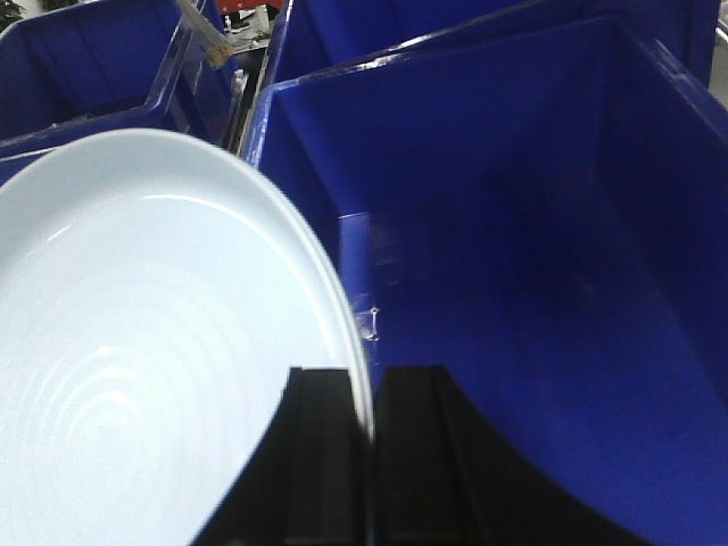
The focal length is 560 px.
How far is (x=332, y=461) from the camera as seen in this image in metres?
0.09

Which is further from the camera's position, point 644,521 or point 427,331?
point 427,331

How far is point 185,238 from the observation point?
157mm

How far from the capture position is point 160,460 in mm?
150

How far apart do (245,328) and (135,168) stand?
0.182 ft

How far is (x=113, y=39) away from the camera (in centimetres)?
96.1

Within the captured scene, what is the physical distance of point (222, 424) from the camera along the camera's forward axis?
14.5cm

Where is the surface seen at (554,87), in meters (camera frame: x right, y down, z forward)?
(0.184, -0.162, 0.545)

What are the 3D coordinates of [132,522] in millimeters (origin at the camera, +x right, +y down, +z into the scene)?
(-60, 70, 148)

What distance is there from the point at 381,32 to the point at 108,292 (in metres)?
0.78

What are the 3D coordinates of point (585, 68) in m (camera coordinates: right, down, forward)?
(0.208, -0.175, 0.532)

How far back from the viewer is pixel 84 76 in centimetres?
99.2

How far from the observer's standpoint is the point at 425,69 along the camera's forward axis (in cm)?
53.8

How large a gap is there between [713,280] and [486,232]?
0.738 ft

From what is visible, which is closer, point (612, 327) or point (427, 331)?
point (612, 327)

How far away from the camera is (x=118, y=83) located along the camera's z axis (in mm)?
1002

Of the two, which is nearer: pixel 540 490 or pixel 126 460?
pixel 540 490

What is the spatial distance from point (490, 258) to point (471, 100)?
6.20 inches

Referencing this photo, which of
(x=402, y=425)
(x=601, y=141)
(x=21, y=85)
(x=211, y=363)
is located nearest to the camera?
(x=402, y=425)

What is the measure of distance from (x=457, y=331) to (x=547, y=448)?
0.13 metres

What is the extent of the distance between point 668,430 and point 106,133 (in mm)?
403

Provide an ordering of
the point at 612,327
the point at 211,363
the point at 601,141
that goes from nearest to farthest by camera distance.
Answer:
the point at 211,363 → the point at 612,327 → the point at 601,141

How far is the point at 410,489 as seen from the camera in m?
0.08
